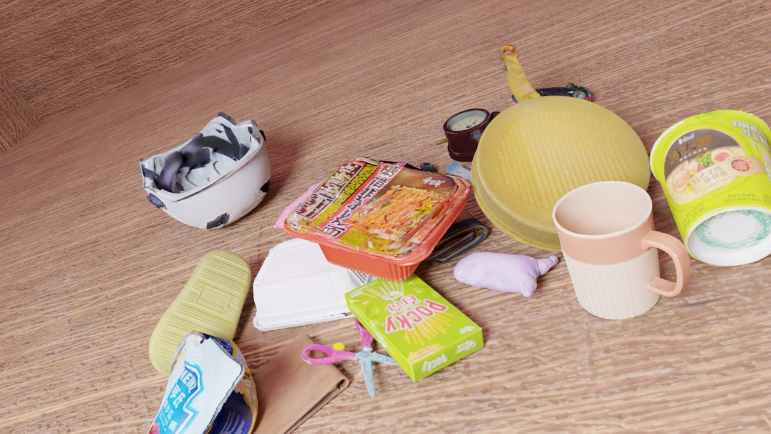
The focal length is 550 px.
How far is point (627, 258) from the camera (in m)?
0.467
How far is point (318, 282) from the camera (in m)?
0.695
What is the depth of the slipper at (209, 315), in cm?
73.3
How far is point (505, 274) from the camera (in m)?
0.589
